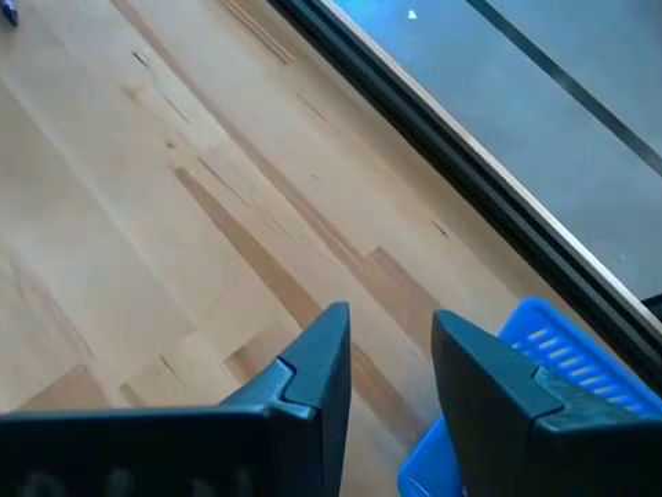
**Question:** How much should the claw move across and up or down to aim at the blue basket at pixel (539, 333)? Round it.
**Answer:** right: 8 cm, down: 6 cm

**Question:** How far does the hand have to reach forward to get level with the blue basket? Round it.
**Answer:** about 10 cm

